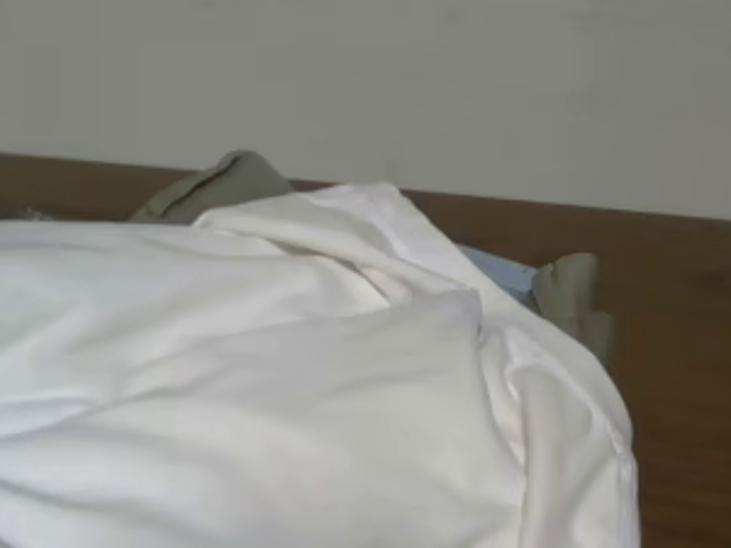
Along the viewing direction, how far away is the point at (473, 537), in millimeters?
Somewhere near 202 mm.
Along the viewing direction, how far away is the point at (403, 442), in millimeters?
Somewhere near 214 mm.
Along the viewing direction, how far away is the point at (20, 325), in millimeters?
Somewhere near 252 mm.
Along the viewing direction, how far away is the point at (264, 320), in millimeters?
Somewhere near 277 mm.
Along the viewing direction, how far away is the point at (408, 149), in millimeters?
Somewhere near 611 mm.
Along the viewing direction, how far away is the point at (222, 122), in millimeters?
Somewhere near 623 mm.
